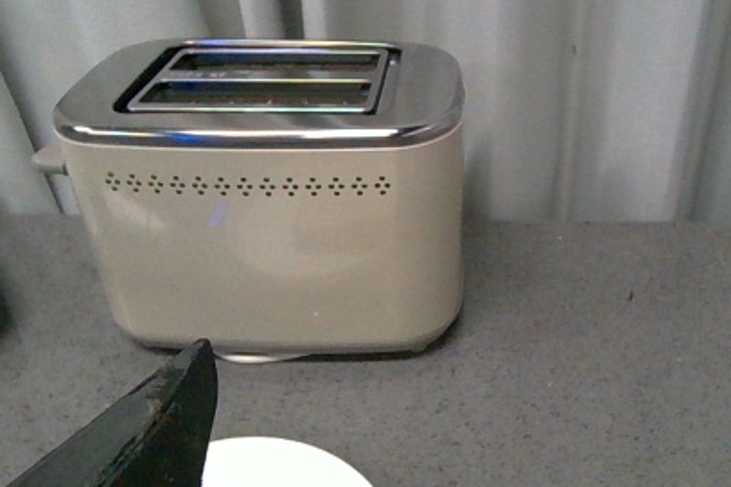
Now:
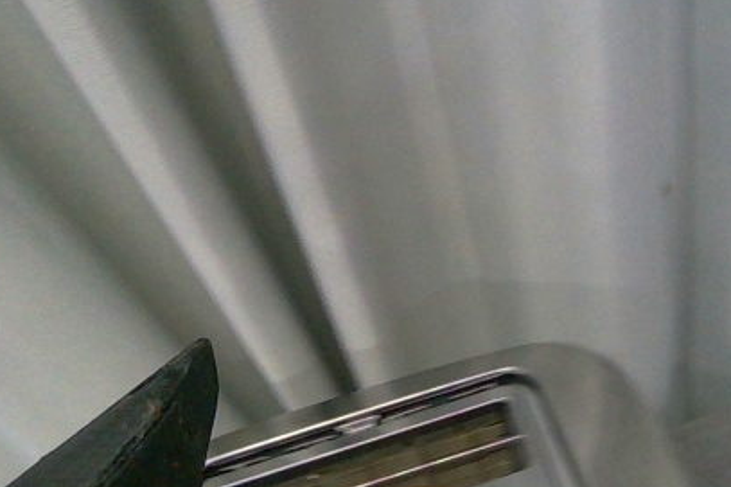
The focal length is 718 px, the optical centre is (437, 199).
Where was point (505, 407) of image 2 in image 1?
[377, 57]
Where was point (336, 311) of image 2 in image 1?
[306, 15]
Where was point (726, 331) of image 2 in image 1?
[590, 165]
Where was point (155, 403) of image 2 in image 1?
on the gripper
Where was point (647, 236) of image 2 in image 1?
[532, 40]
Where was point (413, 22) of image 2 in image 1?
out of view
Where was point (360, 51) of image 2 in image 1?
out of view
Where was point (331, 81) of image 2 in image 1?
out of view
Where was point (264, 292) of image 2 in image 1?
out of view
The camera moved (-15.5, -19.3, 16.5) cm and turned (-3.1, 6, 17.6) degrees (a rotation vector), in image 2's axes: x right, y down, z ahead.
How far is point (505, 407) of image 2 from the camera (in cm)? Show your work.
Match in image 1: (377, 57)
Lens distortion: small
With the camera's turn undone = (377, 57) rotated by (3.1, -6, -17.6) degrees = (253, 51)
Shift in y = 51 - 407 = -356 px
Pixels from centre = 51 - 199 = -148 px
Depth = (focal length × move down - pixels from centre × move ahead) / shift = (718 × (-19.3) - (-148) × 16.5) / (-356) = (-13857.4 - (-2442)) / (-356) = -11415.4 / (-356) = 32.1 cm
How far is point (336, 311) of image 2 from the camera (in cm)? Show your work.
Match in image 1: (306, 15)
Lens distortion: small
With the camera's turn undone = (306, 15) rotated by (3.1, -6, -17.6) degrees = (167, 30)
Shift in y = 30 - 311 = -281 px
Pixels from centre = 30 - 199 = -169 px
Depth = (focal length × move down - pixels from centre × move ahead) / shift = (718 × (-19.3) - (-169) × 16.5) / (-281) = (-13857.4 - (-2788.5)) / (-281) = -11068.9 / (-281) = 39.4 cm
